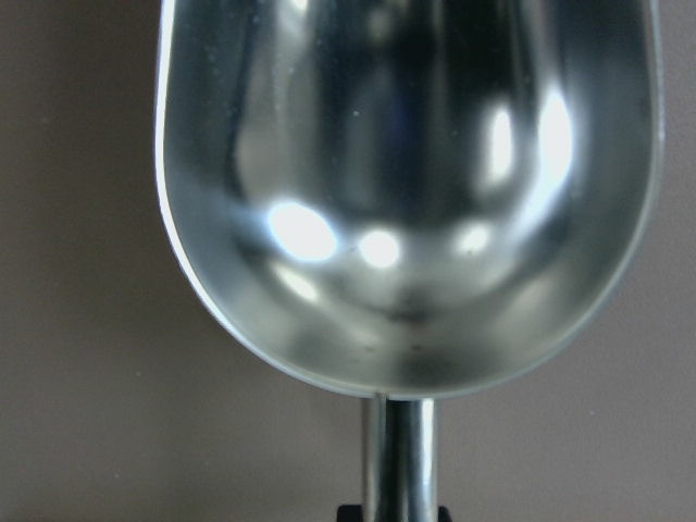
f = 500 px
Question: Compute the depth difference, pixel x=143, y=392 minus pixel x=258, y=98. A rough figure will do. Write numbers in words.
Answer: Five centimetres

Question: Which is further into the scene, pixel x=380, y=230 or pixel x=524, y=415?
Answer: Pixel x=524, y=415

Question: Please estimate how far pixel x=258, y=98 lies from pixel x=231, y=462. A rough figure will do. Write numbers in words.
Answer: Thirteen centimetres

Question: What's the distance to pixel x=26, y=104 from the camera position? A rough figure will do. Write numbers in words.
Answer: Fourteen centimetres

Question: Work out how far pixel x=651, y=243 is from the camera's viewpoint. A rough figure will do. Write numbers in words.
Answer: Fifteen centimetres

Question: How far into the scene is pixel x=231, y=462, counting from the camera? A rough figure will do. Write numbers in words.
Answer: Eighteen centimetres

